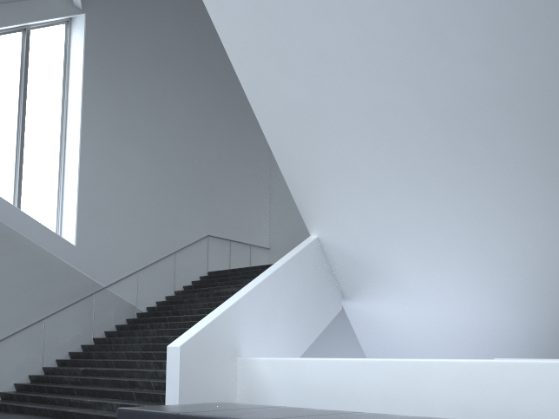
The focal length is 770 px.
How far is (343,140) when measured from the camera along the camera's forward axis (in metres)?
13.5

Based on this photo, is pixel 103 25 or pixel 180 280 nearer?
pixel 103 25

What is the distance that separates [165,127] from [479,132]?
12.5 meters

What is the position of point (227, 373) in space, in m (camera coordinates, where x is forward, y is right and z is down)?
(12.58, -0.85, 2.70)

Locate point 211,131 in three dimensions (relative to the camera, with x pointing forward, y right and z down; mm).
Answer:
(23808, -2071, -2375)

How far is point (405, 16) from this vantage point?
10.4 m

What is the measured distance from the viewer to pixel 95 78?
19.8m

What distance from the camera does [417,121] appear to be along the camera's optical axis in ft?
38.7

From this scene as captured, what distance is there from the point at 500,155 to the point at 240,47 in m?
4.93

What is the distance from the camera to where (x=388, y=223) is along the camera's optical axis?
47.6 ft

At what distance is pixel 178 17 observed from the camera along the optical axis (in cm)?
2295

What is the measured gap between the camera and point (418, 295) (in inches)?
623

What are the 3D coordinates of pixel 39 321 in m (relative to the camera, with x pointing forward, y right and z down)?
(17.50, -5.40, 2.53)

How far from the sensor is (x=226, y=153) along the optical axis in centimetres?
2435

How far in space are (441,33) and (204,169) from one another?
13884 millimetres

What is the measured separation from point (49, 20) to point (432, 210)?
10.9 metres

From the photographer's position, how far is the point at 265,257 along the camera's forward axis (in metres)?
25.7

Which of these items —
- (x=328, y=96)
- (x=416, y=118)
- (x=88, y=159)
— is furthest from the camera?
(x=88, y=159)

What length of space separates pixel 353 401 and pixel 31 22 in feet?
40.5

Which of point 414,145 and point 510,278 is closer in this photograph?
point 414,145

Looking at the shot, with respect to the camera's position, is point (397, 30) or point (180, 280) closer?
point (397, 30)

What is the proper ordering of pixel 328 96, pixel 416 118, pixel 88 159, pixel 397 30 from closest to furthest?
pixel 397 30 → pixel 416 118 → pixel 328 96 → pixel 88 159

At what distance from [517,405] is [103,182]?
1331 cm
